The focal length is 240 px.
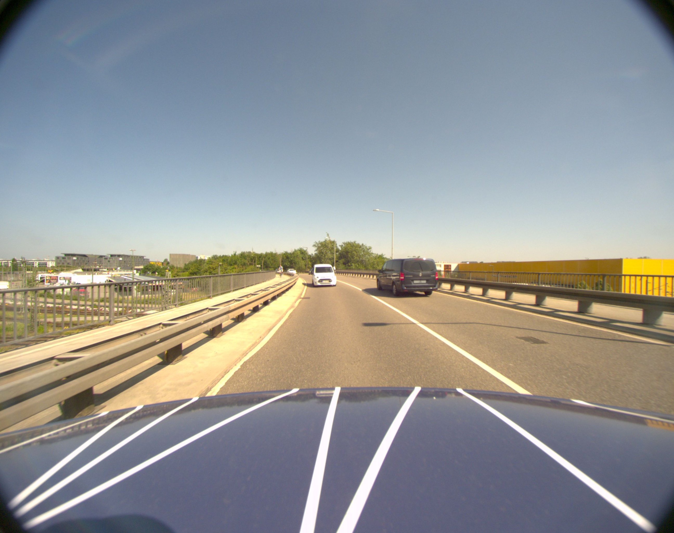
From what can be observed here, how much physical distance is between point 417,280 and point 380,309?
198 centimetres

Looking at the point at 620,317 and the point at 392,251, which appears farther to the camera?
the point at 392,251

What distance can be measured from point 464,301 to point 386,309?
3830 mm

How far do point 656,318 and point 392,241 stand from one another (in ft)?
85.4

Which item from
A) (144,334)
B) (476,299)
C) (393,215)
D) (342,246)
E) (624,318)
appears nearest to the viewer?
(144,334)

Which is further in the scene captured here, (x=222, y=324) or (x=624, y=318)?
(x=624, y=318)

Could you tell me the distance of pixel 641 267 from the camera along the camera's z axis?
72.2 m

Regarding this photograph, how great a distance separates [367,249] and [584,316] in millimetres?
56565

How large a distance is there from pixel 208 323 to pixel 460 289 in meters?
13.7

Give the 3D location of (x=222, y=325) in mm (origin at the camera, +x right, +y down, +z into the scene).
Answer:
(-2271, 1110, 4649)

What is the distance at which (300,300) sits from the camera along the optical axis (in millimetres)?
12015

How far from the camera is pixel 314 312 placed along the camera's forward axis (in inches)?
341

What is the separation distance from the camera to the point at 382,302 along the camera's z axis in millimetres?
10654

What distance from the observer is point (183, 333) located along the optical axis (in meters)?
3.40

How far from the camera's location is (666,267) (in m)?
72.4

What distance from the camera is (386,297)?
1198 centimetres

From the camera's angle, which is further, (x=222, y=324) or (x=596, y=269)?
(x=596, y=269)

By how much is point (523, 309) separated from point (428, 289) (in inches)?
119

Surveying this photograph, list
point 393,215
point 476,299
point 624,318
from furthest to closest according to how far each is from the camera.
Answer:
1. point 393,215
2. point 476,299
3. point 624,318

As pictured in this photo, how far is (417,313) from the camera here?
7966 millimetres

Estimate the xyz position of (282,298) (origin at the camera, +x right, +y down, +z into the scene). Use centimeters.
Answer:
(-273, 145, 1155)

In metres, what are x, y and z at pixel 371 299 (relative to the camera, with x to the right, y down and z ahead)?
(1.64, 1.47, 11.61)

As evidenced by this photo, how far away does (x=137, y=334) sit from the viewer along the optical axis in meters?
5.43
